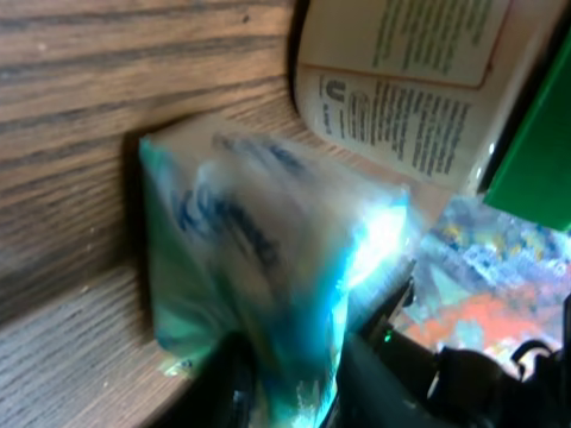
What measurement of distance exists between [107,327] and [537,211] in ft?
0.364

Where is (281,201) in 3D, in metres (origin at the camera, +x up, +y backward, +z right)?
(0.002, -0.074, -0.001)

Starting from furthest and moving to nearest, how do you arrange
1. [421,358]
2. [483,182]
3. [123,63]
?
1. [421,358]
2. [483,182]
3. [123,63]

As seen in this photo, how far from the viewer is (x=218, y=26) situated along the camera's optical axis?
0.085m

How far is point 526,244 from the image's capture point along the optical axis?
956 mm

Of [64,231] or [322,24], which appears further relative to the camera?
[322,24]

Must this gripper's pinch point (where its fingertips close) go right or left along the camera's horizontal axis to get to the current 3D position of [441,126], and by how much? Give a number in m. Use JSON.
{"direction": "right", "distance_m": 0.038}

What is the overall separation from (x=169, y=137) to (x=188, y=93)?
0.039 ft

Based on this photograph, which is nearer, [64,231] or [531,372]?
[64,231]

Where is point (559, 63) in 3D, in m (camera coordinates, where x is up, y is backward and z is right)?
(0.030, -0.077, 0.055)

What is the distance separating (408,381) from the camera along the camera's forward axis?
1.281 ft

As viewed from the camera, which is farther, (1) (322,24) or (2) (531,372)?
(2) (531,372)

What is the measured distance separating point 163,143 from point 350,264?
45 mm

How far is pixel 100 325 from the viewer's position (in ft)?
0.311

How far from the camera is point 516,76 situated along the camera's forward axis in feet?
0.263

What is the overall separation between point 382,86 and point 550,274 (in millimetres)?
1105

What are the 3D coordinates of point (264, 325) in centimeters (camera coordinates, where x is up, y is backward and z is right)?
(-2.2, -7.7, -0.4)

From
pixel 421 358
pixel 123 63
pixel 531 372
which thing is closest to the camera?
pixel 123 63

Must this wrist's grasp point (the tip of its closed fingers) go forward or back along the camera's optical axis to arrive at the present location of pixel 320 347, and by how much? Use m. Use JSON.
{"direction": "back", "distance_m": 0.021}

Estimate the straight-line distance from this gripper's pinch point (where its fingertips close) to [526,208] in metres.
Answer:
0.070

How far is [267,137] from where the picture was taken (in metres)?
0.089

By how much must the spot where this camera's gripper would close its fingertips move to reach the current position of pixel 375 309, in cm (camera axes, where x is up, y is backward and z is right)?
(-7.7, -35.1, 10.4)

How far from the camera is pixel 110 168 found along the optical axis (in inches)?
3.07

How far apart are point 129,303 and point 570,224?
0.112 metres

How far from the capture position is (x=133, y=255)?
9.4cm

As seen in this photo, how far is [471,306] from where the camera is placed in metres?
1.142

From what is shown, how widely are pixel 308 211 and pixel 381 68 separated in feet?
0.152
